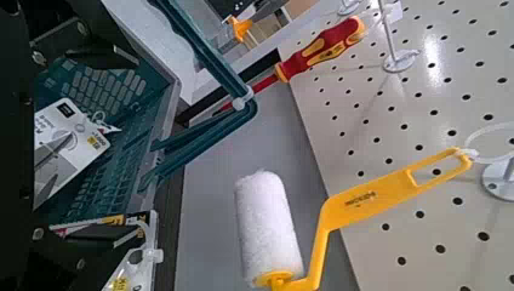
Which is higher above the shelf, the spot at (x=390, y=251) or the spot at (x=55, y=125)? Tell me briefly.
Of the spot at (x=390, y=251) and the spot at (x=55, y=125), the spot at (x=55, y=125) is higher.
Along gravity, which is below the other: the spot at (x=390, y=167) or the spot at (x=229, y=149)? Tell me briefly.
The one that's lower is the spot at (x=229, y=149).
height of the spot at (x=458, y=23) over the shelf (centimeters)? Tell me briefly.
The spot at (x=458, y=23) is 2.7cm above the shelf.
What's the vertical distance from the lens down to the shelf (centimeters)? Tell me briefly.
The lens's height over the shelf is 27.2cm.
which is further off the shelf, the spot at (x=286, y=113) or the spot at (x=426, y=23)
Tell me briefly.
The one that's higher is the spot at (x=426, y=23).
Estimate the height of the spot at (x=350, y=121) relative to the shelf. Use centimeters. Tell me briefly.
Measured up from the shelf, the spot at (x=350, y=121) is at 2.8cm.
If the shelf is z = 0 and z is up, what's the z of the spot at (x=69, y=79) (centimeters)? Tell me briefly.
Measured up from the shelf, the spot at (x=69, y=79) is at 24.0cm.
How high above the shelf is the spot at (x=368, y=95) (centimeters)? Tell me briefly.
Measured up from the shelf, the spot at (x=368, y=95) is at 2.8cm.
